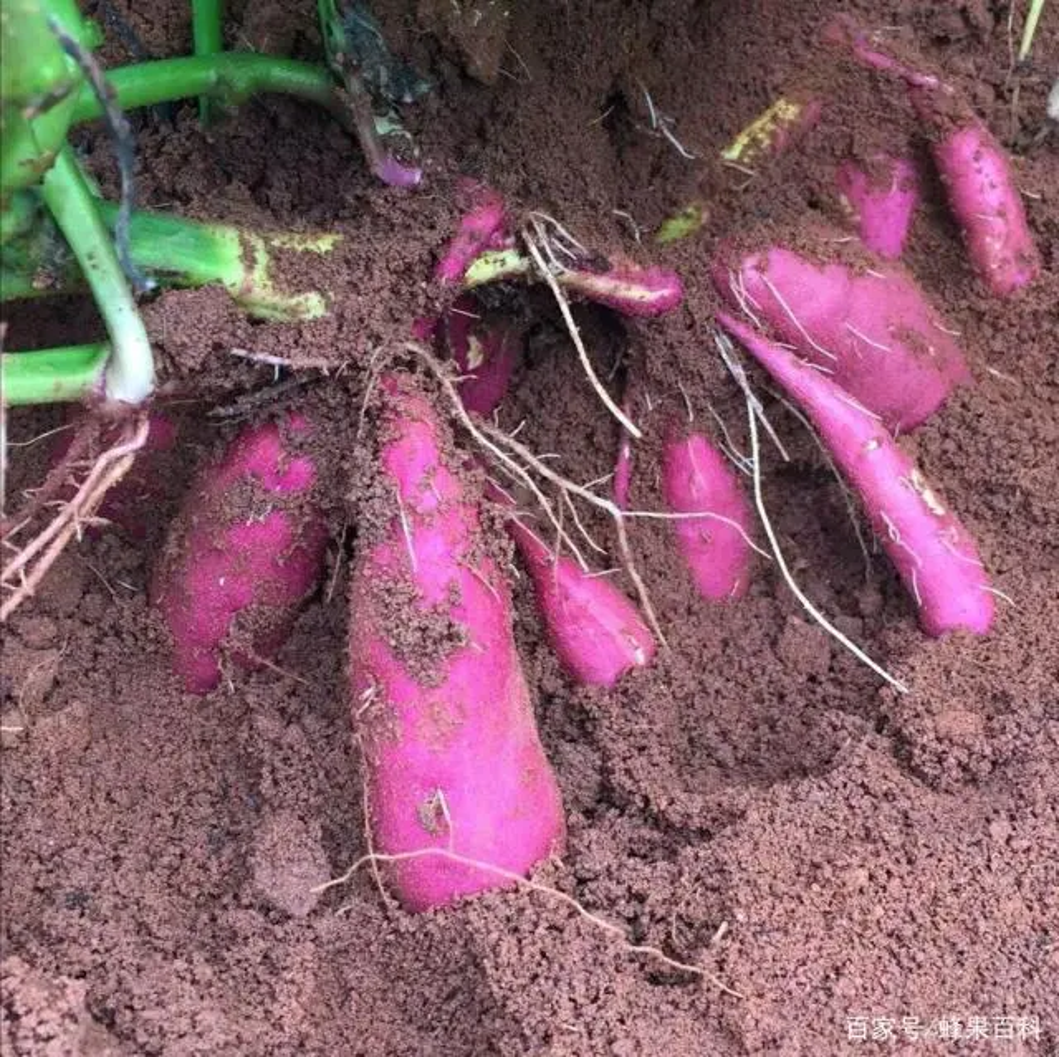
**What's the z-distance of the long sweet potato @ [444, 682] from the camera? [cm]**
59.1 centimeters

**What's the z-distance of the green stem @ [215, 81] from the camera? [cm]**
59.5 centimeters

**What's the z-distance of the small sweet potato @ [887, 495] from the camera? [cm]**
65.6 centimeters

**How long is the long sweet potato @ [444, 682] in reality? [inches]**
6.6 inches

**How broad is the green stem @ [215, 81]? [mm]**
15 millimeters

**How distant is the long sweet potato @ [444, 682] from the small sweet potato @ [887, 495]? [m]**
0.178 meters

